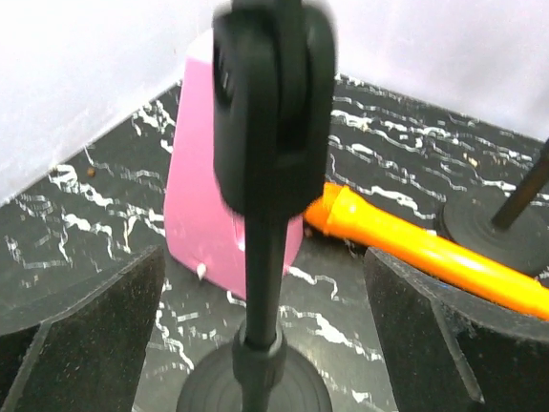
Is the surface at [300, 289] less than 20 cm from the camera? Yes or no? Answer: no
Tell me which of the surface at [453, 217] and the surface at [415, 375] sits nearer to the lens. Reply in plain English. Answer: Checking the surface at [453, 217] against the surface at [415, 375], the one with less depth is the surface at [415, 375].
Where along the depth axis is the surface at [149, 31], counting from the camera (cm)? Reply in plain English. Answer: The scene depth at the surface at [149, 31] is 47.3 cm.
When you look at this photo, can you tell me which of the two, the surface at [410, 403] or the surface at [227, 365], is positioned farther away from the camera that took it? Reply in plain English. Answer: Between the surface at [410, 403] and the surface at [227, 365], the object deeper in the scene is the surface at [227, 365].
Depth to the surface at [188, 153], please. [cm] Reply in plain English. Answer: Judging by eye, the surface at [188, 153] is 24.9 cm from the camera.
